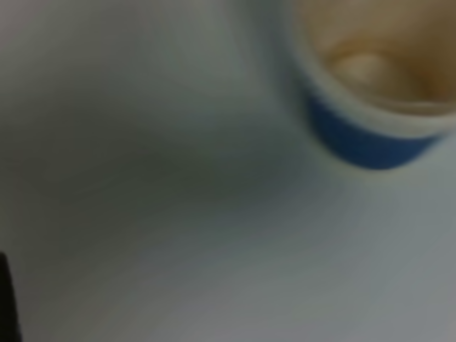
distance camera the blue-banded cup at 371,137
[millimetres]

252 mm.

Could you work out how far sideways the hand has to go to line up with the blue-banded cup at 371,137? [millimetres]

Right 24 mm.

